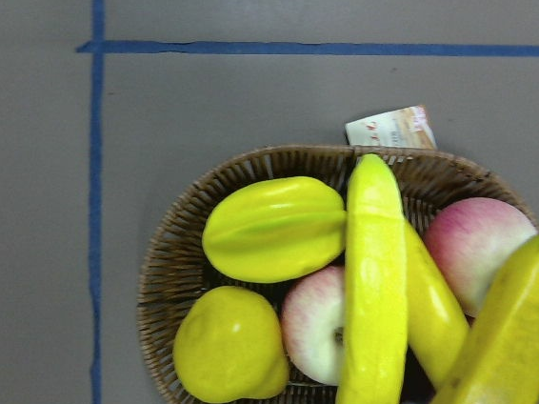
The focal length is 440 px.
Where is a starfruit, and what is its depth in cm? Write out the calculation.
Pixel: (276, 230)
Opposite edges: (265, 180), (282, 280)
Apparent size = √((282 − 265)² + (280 − 180)²) = 101 px
True size ≈ 7.2 cm
Distance = focal length × true size / apparent size = 440 × 7.2 / 101 = 31.4 cm
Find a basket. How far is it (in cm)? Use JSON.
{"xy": [176, 274], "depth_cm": 33.2}
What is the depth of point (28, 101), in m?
0.35
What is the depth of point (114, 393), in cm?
35.0
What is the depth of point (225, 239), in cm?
29.8
